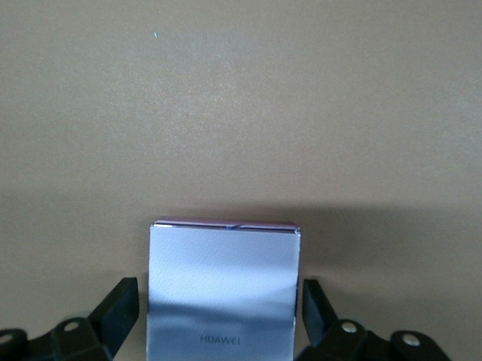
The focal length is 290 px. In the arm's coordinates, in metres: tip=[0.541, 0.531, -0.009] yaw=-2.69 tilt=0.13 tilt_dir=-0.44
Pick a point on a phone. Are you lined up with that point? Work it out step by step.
Phone: at (222, 289)
Going straight down, the gripper lands at: (223, 287)
Error right in the image: about 0.003 m
Error up in the image: about 0.009 m
Image right, in the arm's axes = (cos(yaw), sin(yaw)) = (cos(-2.69), sin(-2.69)) = (-0.900, -0.436)
Image up, in the arm's axes = (-sin(yaw), cos(yaw)) = (0.436, -0.900)
Move = error right * image right + error up * image up = 0.003 * (-0.900, -0.436) + 0.009 * (0.436, -0.900) = (0.001, -0.009) m
Goal = tip + move = (0.541, 0.531) + (0.001, -0.009) = (0.542, 0.522) m
Length of the move = sqrt(0.001^2 + (-0.009)^2) = 0.009 m
Lined up (within 0.02 m)? 0.009 < 0.02, so yes
